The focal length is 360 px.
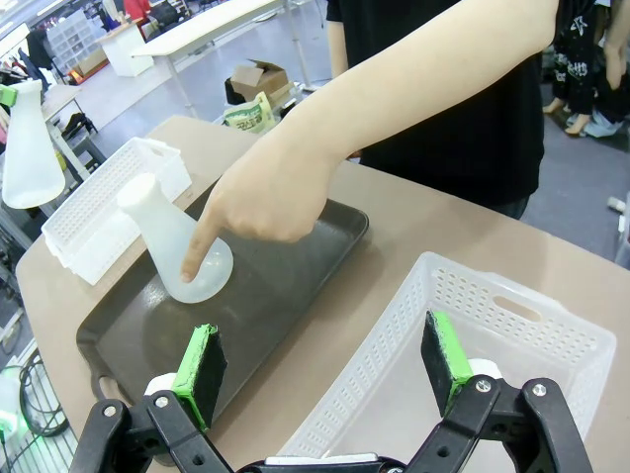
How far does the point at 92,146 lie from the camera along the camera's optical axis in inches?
96.76

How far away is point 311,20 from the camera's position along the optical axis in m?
3.918

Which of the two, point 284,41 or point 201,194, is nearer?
point 201,194

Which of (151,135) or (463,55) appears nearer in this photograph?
(463,55)

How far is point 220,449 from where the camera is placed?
1.078ft

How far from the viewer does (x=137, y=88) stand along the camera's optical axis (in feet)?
13.274

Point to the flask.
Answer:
(178, 247)

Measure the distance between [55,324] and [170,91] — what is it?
3.709 meters

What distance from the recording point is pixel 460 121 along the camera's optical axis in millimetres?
472

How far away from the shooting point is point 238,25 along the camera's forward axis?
1640 mm

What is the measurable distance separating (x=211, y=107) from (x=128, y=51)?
2667 millimetres

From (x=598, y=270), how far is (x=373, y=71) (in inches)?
14.05

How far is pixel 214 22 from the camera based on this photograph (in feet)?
5.435

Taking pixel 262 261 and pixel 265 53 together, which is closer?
pixel 262 261

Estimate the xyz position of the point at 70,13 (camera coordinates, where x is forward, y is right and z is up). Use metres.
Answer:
(4.483, -4.441, 4.096)

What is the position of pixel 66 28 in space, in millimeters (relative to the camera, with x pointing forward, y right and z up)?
(4600, -4535, 3843)

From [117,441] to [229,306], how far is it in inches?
14.89

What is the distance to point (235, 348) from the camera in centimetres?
40.4
